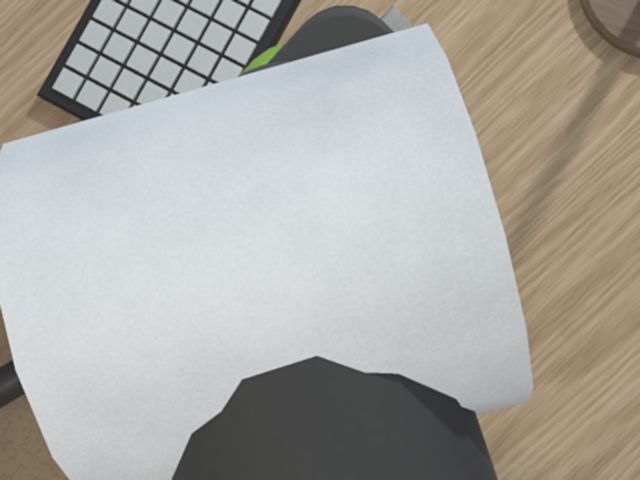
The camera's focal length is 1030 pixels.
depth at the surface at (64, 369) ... 8.0 inches
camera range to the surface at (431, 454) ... 8.1 inches
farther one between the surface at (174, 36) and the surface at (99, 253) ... The surface at (174, 36)
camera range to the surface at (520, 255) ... 27.3 inches
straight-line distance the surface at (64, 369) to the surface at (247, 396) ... 1.4 inches
